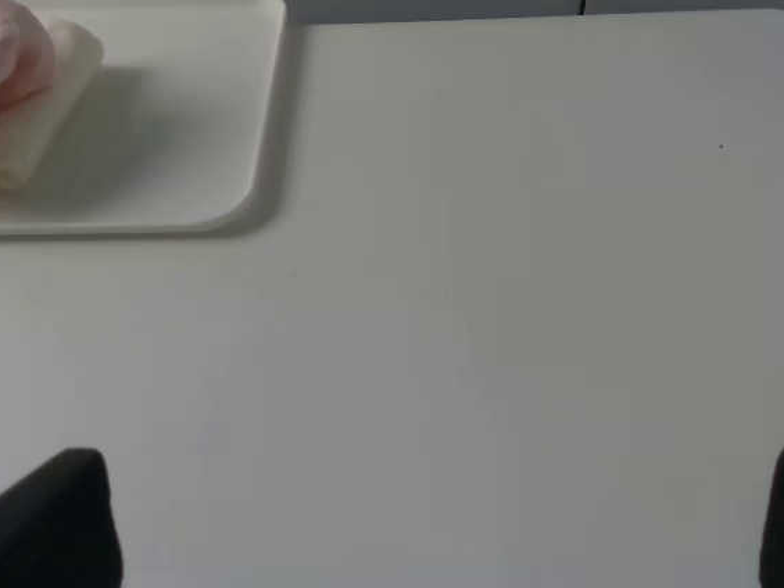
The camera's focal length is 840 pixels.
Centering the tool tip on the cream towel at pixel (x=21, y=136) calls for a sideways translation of 21.3 centimetres left.
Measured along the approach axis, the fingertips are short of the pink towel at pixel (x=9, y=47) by 37.1 centimetres.
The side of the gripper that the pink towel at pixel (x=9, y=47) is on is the left.
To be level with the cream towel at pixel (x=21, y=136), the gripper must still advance 38.2 centimetres.
